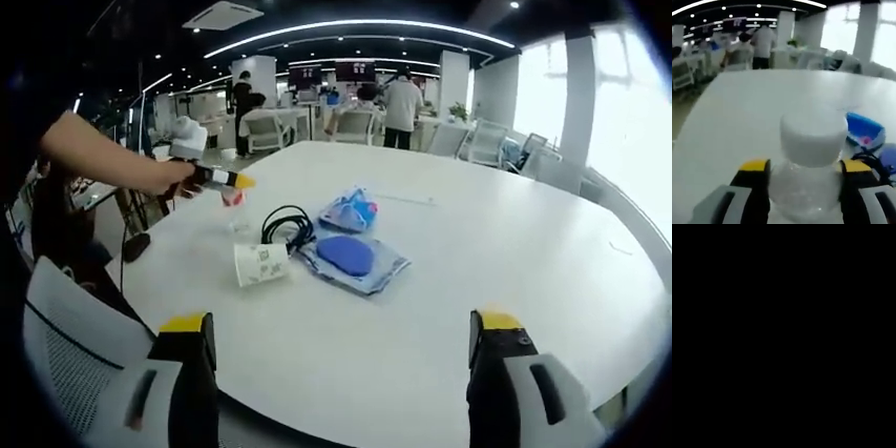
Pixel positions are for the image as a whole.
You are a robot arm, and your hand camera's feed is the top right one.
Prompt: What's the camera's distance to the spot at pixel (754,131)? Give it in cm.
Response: 30.0cm.

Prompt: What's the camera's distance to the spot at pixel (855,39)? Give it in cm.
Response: 243.4cm.

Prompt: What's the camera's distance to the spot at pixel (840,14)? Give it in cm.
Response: 260.7cm.

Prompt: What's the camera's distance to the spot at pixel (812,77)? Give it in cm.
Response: 73.6cm.

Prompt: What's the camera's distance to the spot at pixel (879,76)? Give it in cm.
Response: 197.1cm.

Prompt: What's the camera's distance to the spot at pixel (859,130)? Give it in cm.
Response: 26.6cm.

